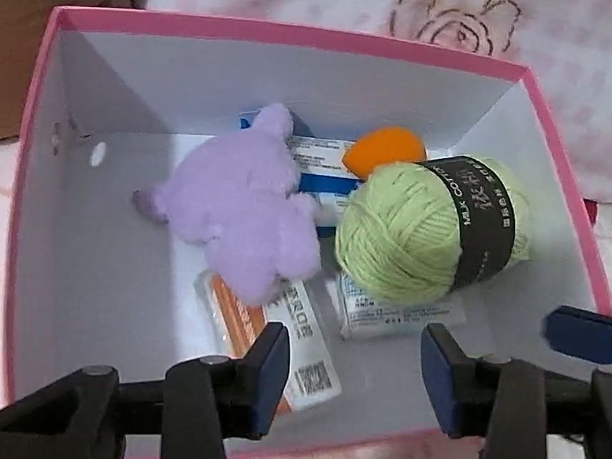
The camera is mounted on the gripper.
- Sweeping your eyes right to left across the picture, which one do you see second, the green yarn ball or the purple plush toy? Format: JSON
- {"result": "the purple plush toy"}
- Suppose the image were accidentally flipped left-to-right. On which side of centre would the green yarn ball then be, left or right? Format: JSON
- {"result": "left"}
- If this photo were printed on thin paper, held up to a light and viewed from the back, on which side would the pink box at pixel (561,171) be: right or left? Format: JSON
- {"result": "left"}
